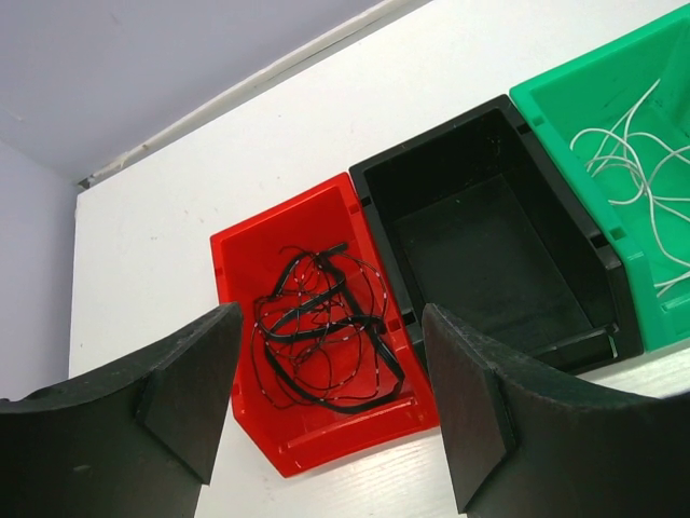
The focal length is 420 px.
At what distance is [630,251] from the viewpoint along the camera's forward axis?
0.214 metres

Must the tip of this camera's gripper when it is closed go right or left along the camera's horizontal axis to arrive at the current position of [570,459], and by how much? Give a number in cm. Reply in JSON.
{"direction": "right", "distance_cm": 3.4}

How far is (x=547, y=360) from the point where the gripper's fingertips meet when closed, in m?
0.155

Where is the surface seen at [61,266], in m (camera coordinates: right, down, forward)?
(-0.344, 0.001, 0.503)

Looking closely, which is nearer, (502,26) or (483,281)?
(483,281)

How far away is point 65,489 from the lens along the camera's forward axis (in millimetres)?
60

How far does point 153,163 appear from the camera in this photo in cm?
52.0

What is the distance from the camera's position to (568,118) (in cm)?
29.5

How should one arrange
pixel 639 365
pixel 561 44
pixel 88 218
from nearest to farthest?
1. pixel 639 365
2. pixel 561 44
3. pixel 88 218

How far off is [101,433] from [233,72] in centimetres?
53.1

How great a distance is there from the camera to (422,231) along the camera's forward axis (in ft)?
1.125

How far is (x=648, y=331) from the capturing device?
0.230 metres

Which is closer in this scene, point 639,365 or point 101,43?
point 639,365

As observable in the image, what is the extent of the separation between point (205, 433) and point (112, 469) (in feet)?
0.143

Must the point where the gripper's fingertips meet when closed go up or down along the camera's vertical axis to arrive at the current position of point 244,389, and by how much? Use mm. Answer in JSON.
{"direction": "down", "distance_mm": 62}

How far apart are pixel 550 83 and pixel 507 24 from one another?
17.7 centimetres

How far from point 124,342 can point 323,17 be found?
41.9cm

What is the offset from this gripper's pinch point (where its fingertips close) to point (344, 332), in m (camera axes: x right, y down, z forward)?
(0.003, 0.036, 0.174)

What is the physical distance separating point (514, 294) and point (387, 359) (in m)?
0.108

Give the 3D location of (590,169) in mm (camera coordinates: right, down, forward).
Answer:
(179, -70, 310)

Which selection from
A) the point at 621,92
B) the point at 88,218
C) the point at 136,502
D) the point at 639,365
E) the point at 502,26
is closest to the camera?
the point at 136,502

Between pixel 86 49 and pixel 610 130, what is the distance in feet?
1.668

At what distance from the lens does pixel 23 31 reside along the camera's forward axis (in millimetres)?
413

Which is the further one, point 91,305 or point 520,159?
point 91,305

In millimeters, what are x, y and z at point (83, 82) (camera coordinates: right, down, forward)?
(-300, -207, 473)

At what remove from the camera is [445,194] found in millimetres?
343

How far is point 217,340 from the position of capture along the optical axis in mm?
121
